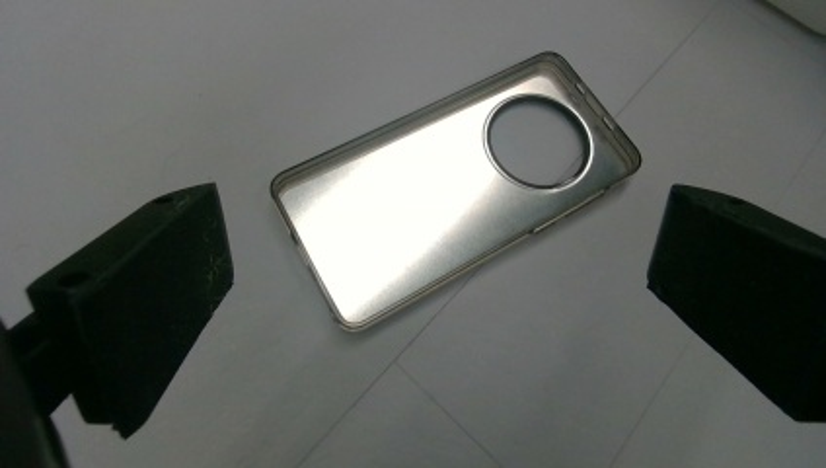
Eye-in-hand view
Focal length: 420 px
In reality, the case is 8.3 cm wide.
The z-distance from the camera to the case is 20.4 cm.
